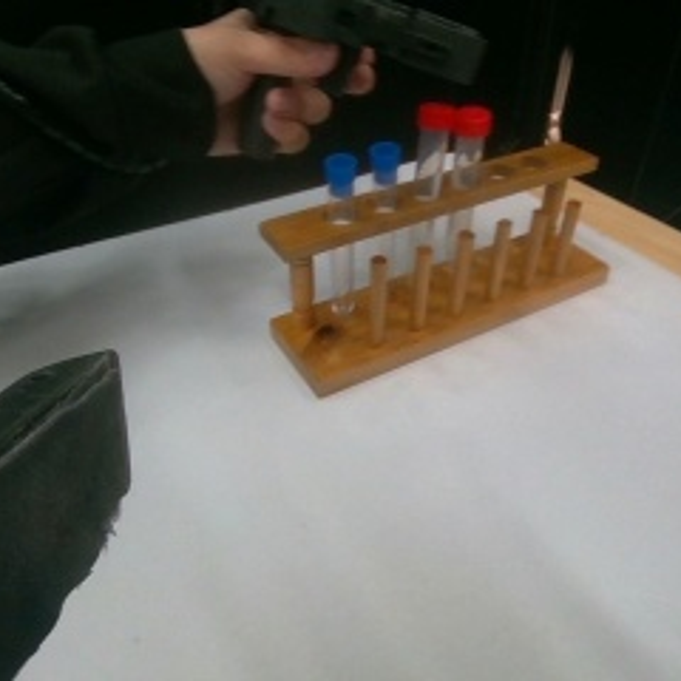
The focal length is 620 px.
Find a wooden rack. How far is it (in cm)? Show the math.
Location: (435, 305)
Edge pixels: (289, 309), (575, 227)
Apparent span = √((575 − 289)² + (309 − 227)²) = 298 px
True span ≈ 19.8 cm
Distance = focal length × true span / apparent span = 620 × 19.8 / 298 = 41.2 cm
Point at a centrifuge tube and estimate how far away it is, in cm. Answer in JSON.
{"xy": [339, 163], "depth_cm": 32.9}
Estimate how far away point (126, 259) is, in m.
0.481
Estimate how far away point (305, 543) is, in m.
0.286
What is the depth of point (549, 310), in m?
0.428
